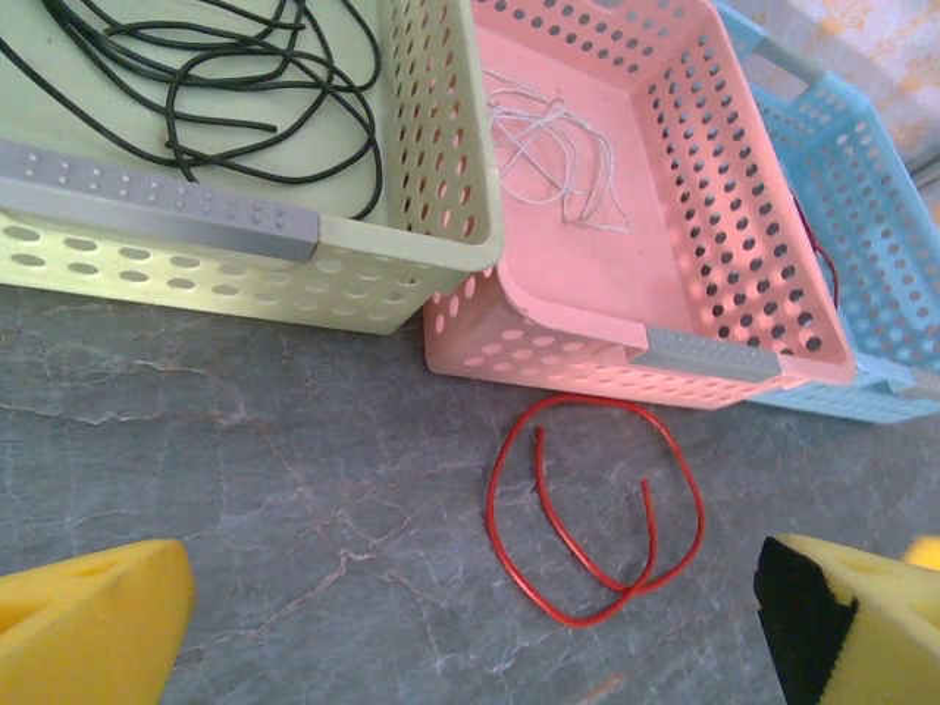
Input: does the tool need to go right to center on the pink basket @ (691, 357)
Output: yes
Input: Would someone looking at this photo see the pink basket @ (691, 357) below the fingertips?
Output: no
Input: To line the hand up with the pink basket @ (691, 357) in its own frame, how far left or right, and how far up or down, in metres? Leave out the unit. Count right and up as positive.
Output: [0.087, -0.028]
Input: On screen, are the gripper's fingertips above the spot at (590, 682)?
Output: yes
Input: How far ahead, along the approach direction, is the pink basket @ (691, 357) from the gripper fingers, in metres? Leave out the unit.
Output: 0.136
